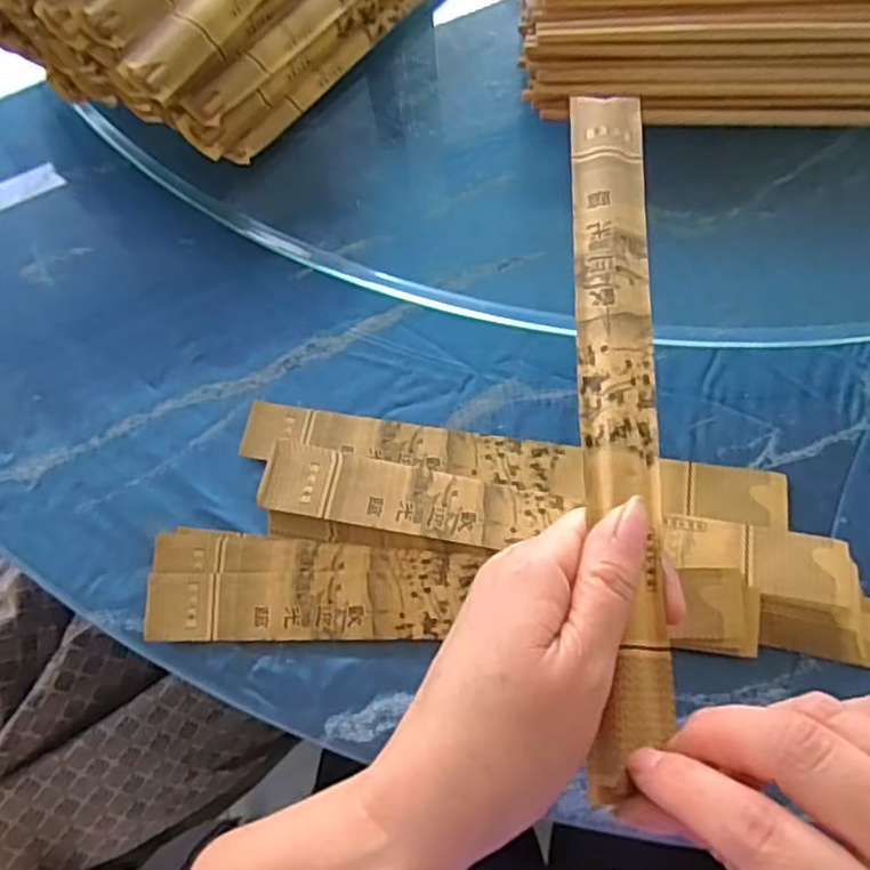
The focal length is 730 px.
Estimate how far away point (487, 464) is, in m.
0.35
